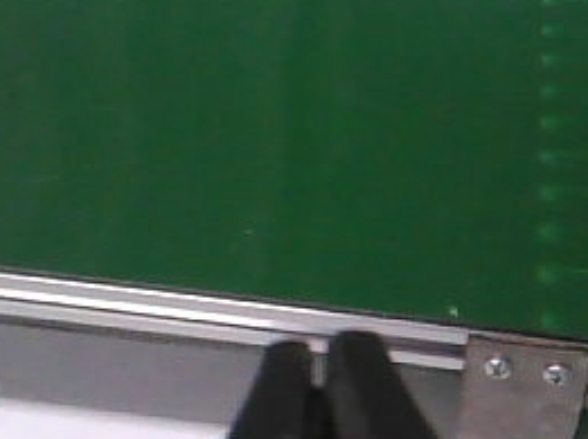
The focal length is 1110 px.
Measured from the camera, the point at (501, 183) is 0.328 m away.
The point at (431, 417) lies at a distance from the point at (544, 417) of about 0.042 m.
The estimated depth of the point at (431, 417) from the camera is 0.347 m.
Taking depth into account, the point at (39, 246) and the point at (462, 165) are 0.126 m apart.
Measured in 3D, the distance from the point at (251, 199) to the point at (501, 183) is 0.074 m.
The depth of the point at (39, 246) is 0.316 m.
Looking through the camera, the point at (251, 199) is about 0.326 m away.
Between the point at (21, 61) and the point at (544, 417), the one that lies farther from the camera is the point at (21, 61).
